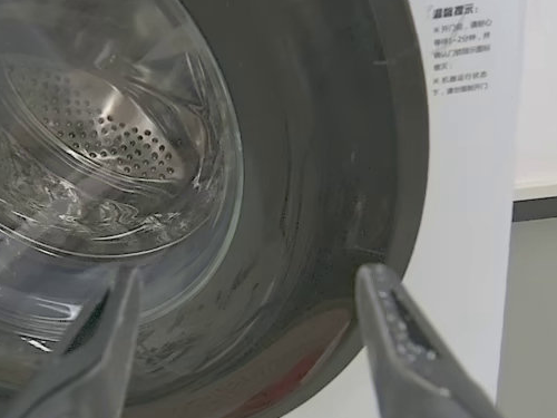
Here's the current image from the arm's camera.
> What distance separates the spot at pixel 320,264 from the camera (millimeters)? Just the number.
322
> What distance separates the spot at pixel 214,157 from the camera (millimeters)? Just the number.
368
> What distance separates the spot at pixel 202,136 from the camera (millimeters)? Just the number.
383
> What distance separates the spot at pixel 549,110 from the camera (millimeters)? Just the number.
899
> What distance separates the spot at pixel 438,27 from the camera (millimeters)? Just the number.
299
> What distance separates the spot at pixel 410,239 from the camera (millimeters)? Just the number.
297
